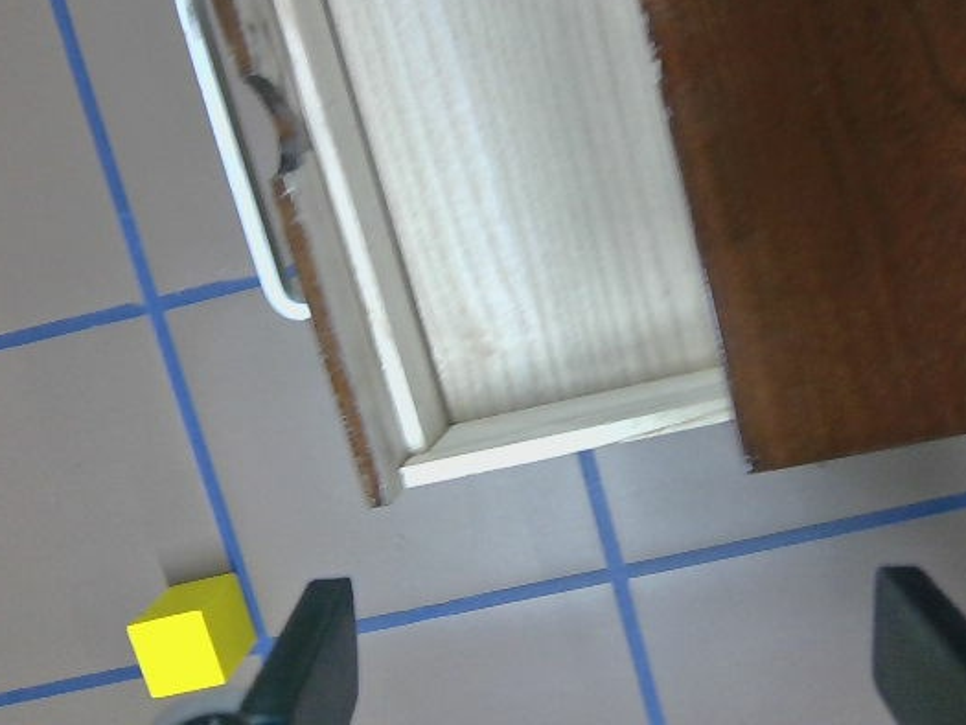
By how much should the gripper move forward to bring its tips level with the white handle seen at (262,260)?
22.8cm
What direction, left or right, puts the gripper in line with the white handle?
Left
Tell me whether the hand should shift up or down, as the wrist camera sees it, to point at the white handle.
Up
